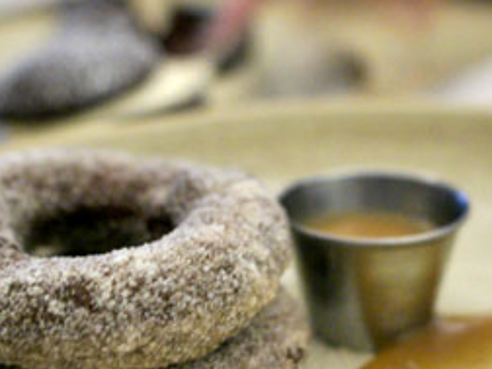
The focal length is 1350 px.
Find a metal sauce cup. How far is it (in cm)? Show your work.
Position in the image: (371, 266)
Endpoints: (344, 344), (397, 172)
Span in pixels = sqrt((397 - 344)^2 + (344 - 172)^2) = 180 px
Physical span: about 4.8 cm
Distance = focal length * physical span / span in pixels = 1350 * 4.8 / 180 = 36.0 cm
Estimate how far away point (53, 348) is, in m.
0.290
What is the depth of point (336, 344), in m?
0.361
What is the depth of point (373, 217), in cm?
37.6
